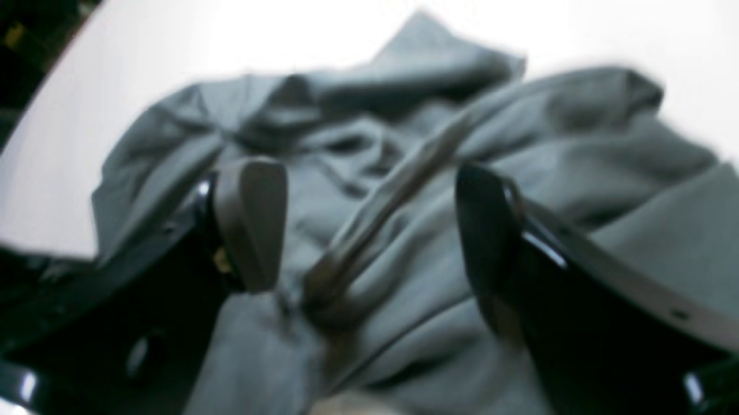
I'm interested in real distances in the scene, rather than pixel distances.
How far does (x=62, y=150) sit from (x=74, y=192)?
72 millimetres

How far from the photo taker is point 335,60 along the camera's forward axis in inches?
9.60

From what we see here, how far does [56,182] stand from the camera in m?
0.32

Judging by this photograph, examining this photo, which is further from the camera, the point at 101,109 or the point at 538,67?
the point at 101,109

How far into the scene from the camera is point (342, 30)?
25.3 centimetres

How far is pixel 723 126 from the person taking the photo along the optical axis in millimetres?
148

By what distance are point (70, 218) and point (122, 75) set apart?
164 mm

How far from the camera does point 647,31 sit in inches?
6.93

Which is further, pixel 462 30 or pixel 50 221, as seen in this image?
pixel 50 221

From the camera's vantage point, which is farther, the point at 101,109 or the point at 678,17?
the point at 101,109

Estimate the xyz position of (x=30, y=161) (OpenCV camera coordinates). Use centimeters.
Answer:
(-37.9, -5.2, 34.7)

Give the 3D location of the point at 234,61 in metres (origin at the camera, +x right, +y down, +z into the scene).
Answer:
(-0.123, -0.132, 0.284)

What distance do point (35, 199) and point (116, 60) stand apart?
0.17 m

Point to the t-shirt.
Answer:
(606, 190)

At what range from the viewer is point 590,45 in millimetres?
183

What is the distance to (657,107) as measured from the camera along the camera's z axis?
0.16 meters

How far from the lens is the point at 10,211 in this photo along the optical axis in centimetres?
32.7

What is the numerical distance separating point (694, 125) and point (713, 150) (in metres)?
0.01
